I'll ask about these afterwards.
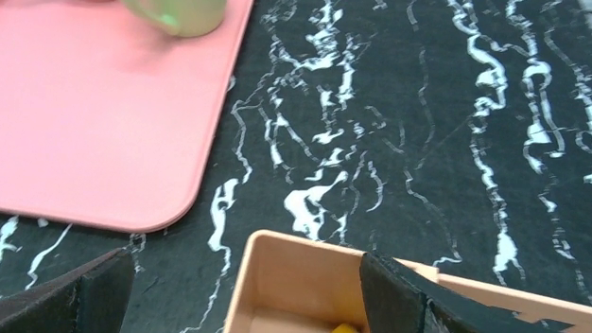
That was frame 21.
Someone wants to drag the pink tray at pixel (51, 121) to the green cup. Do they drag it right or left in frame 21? right
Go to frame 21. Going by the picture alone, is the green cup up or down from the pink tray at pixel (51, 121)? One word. up
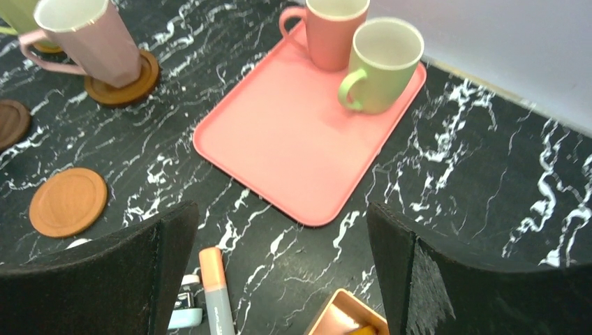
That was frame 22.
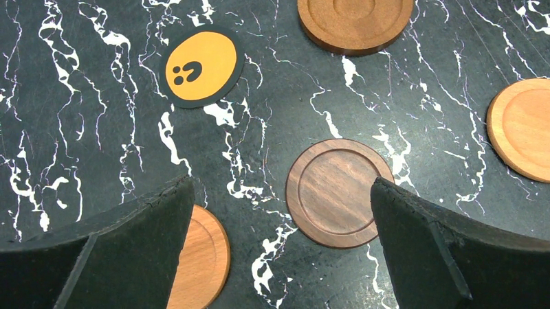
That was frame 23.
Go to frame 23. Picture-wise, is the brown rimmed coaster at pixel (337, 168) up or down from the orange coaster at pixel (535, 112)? down
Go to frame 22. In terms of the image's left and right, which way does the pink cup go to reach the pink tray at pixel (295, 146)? right
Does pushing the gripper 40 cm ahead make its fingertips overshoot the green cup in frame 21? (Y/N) Y
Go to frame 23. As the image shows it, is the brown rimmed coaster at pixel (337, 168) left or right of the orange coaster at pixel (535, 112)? left
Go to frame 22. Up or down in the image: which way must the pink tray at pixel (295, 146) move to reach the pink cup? up
